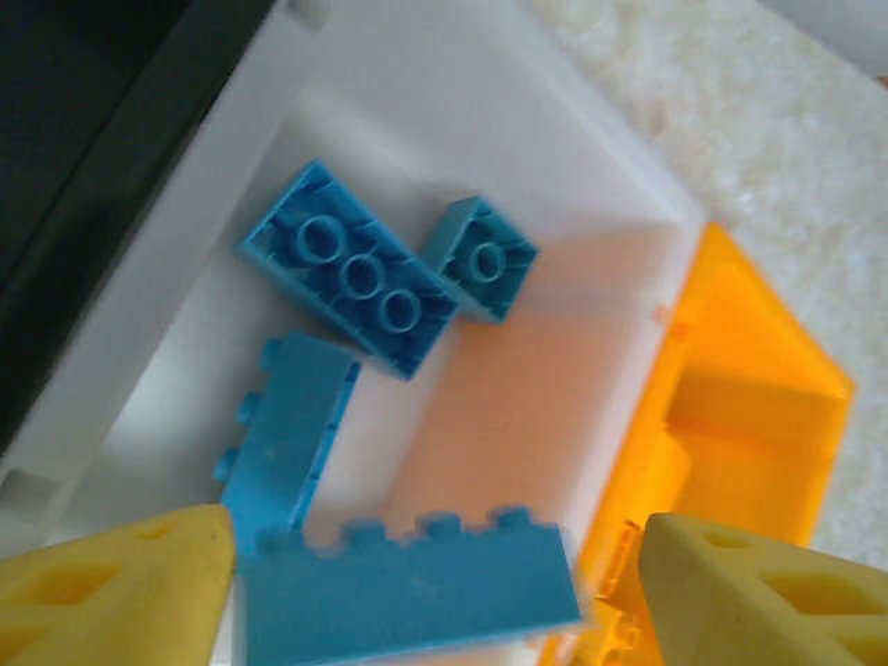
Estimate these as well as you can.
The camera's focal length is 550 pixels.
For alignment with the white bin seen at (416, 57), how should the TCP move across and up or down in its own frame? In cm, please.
0.6 centimetres left; 7.5 centimetres up
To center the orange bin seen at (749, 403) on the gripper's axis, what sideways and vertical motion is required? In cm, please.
12.6 centimetres right; 4.8 centimetres down
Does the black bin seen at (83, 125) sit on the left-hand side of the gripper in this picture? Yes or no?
yes
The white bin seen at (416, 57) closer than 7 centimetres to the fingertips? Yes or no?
no
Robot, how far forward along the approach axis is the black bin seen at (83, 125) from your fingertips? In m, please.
0.080 metres
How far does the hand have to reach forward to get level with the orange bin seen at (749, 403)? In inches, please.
4.6 inches
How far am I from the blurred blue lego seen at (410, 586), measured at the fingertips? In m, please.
0.011 metres
